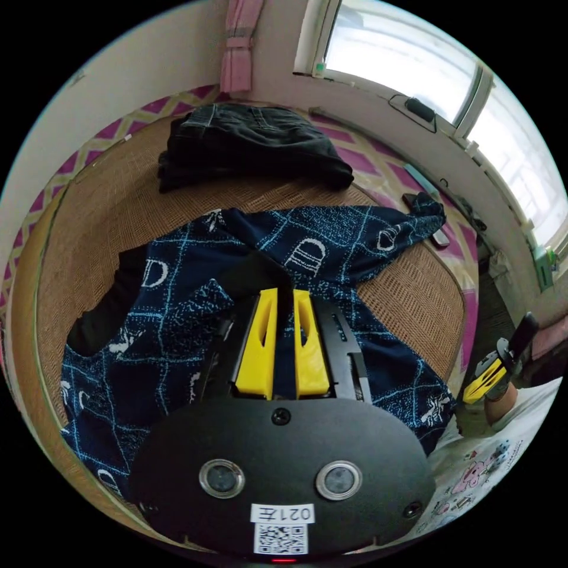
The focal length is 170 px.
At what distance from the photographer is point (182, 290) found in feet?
0.697

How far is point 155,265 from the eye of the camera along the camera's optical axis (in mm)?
217

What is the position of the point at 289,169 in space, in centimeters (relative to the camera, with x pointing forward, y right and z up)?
(30.7, 0.4, 26.0)

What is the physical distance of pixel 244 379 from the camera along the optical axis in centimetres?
6.4

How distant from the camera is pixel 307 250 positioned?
0.857 ft

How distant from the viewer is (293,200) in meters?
0.310

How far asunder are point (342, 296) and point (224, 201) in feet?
0.923

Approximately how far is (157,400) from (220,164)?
1.346 feet

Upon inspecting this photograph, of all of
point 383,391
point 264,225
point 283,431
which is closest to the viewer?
point 283,431

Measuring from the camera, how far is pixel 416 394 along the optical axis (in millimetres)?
198

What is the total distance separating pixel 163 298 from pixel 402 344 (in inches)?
14.62

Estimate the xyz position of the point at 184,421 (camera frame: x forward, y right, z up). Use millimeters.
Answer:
(41, -37, -47)

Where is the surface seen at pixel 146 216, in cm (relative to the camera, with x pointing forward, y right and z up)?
(26.7, -31.1, 16.2)

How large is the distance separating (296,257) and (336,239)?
8.5 cm

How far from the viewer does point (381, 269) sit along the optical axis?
276 millimetres

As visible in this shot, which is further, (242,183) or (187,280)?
(242,183)

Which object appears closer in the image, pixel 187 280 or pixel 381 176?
pixel 187 280

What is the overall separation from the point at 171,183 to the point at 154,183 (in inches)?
4.61

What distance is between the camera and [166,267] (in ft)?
0.726

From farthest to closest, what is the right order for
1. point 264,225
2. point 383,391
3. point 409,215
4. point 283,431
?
point 409,215 → point 264,225 → point 383,391 → point 283,431

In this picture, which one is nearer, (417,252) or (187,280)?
(187,280)

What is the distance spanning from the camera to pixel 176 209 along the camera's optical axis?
0.276 m

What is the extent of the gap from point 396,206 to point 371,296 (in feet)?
1.064
